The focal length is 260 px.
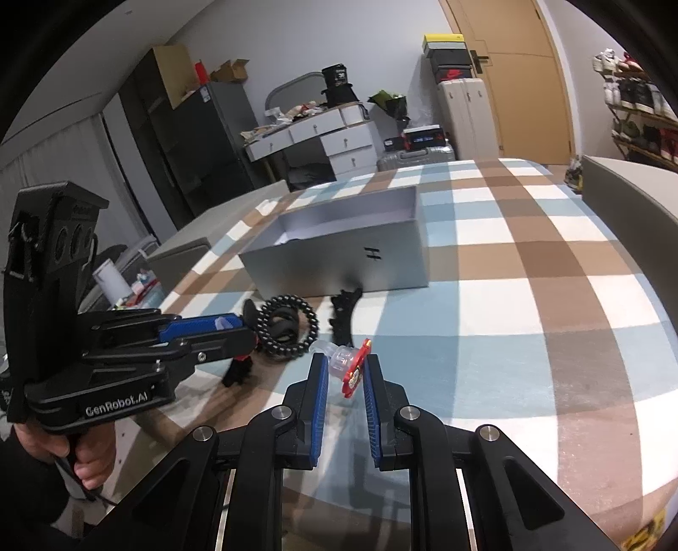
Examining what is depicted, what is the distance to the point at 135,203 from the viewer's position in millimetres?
2242

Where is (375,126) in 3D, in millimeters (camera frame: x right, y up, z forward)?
(223, 1278, 1693)

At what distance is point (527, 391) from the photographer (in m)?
0.118

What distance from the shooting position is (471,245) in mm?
248

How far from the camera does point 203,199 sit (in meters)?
2.120

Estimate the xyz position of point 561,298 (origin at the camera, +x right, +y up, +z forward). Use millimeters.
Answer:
(171, -3, 155)

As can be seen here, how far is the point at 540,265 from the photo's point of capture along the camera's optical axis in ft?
0.628

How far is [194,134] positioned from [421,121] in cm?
183.2

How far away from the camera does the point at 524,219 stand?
25.6 cm

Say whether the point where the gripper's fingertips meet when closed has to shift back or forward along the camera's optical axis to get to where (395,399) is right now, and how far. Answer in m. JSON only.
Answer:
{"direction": "back", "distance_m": 0.042}

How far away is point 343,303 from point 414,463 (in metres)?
0.171

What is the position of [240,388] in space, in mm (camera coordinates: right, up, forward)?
(-88, -78, 193)

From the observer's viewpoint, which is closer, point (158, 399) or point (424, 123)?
point (158, 399)

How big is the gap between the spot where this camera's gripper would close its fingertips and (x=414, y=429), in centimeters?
6.2

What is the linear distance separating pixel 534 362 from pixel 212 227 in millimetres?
634

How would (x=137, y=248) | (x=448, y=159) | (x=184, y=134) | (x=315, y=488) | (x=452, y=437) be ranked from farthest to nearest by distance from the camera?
(x=184, y=134)
(x=137, y=248)
(x=448, y=159)
(x=315, y=488)
(x=452, y=437)

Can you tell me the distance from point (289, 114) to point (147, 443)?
2062mm

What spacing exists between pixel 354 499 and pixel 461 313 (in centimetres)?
14.7

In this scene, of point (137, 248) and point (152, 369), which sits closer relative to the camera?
point (152, 369)

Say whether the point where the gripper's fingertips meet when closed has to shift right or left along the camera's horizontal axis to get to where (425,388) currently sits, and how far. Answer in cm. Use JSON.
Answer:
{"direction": "right", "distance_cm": 4.7}

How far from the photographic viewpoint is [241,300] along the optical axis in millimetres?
310

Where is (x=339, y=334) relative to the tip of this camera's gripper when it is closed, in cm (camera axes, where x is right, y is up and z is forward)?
(-0.6, 0.6, 6.8)

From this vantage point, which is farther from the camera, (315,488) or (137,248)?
(137,248)

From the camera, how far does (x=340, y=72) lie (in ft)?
4.142

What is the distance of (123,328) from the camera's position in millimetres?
126

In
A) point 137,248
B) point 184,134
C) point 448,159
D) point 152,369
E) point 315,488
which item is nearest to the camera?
point 152,369

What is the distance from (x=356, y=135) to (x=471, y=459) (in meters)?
1.829
